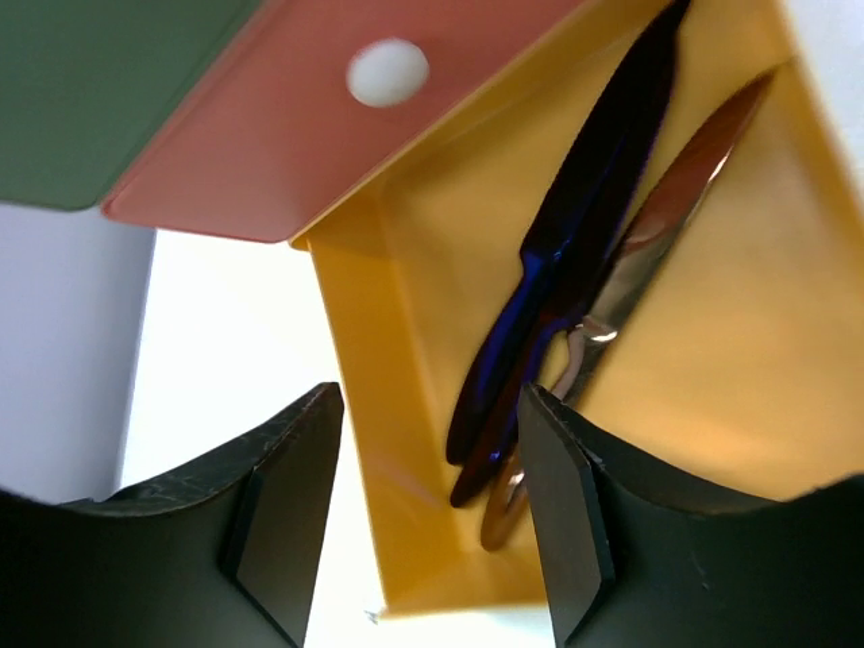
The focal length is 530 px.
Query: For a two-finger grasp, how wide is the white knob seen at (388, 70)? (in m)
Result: 0.021 metres.
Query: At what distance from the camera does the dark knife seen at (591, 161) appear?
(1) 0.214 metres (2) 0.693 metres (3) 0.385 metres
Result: 1
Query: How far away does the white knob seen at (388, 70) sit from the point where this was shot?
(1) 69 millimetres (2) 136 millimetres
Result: 2
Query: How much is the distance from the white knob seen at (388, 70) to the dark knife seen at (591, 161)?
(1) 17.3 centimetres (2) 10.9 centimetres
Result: 2
